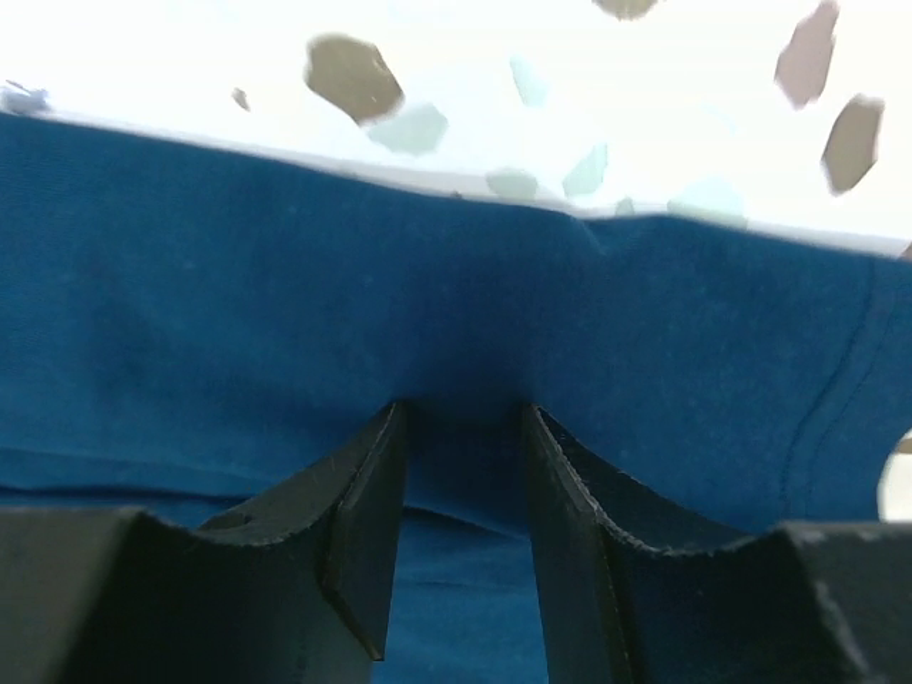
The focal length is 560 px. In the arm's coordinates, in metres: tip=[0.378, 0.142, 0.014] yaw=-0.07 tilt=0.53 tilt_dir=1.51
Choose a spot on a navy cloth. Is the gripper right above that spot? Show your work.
Navy cloth: pixel (214, 312)
Going straight down, the gripper lands at: (462, 418)
Offset right in the image ≈ -0.060 m
Offset up in the image ≈ 0.030 m
Image right, in the arm's axes = (cos(yaw), sin(yaw)) = (cos(-0.07), sin(-0.07)) = (0.998, -0.070)
Image up, in the arm's axes = (-sin(yaw), cos(yaw)) = (0.070, 0.998)
Move = offset right * image right + offset up * image up = -0.060 * (0.998, -0.070) + 0.030 * (0.070, 0.998) = (-0.058, 0.034) m
Target = tip + move = (0.378, 0.142) + (-0.058, 0.034) = (0.320, 0.176) m
Distance to move = sqrt((-0.058)^2 + 0.034^2) = 0.067 m
Lined up (within 0.02 m)? 0.067 >= 0.02, so no
